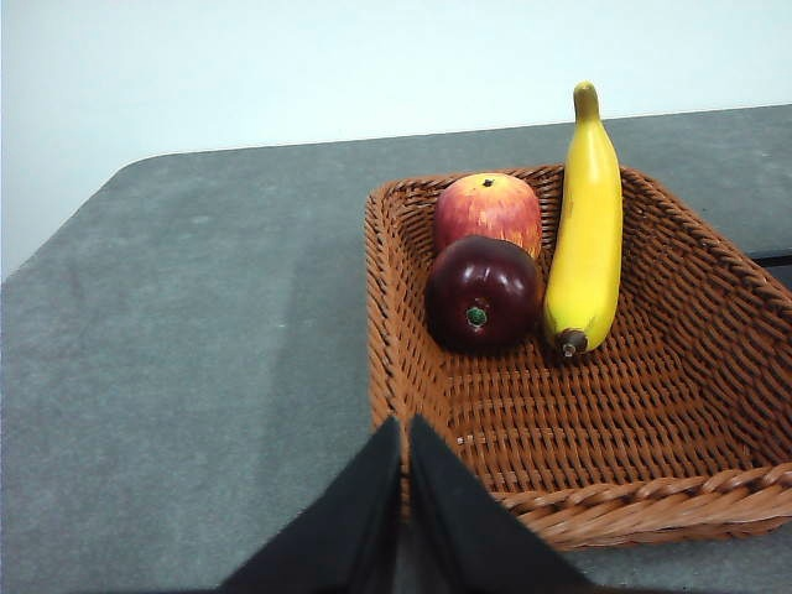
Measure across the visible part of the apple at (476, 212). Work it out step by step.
True size ≈ 6.4 cm
Endpoints: (436, 209), (541, 217)
Size in pixels = √((541 − 436)² + (217 − 209)²) = 105 px
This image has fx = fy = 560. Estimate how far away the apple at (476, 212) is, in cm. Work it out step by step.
Depth = focal length × true size / size in pixels = 560 × 6.4 / 105 = 34.1 cm
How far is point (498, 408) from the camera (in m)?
0.28
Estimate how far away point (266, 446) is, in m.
0.28
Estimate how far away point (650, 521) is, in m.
0.18
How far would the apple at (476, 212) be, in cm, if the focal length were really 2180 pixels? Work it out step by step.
Depth = focal length × true size / size in pixels = 2180 × 6.4 / 105 = 132.9 cm
